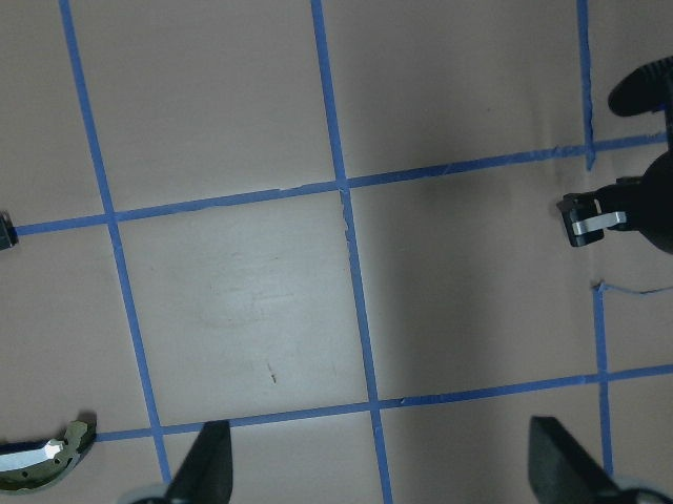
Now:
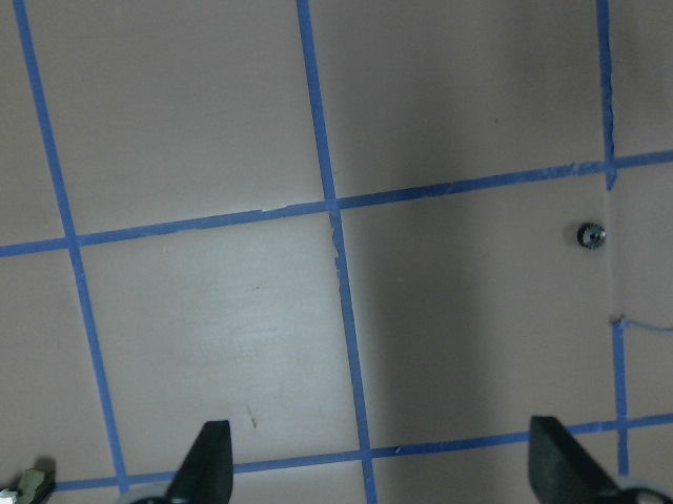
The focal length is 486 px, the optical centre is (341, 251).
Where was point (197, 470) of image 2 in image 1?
on the gripper
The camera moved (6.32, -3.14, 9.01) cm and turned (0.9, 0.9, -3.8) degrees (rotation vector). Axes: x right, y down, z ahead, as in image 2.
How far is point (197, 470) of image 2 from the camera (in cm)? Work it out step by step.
Same point in image 1: it moves with the camera, so can't triangulate
Depth ≈ 11.8 cm
